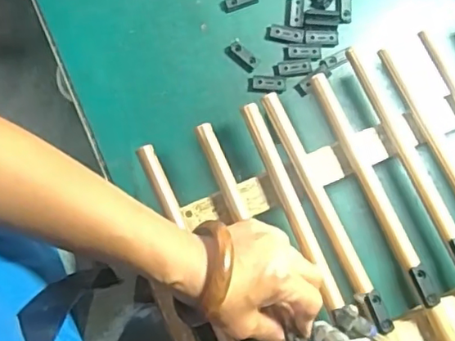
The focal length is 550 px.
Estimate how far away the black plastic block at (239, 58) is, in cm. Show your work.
Edges: (229, 44), (256, 68)
Physical span ≈ 3.7 cm
Span in pixels = √((256 − 229)² + (68 − 44)²) = 36 px
Distance = focal length × physical span ÷ span in pixels = 550 × 3.7 ÷ 36 = 56.5 cm
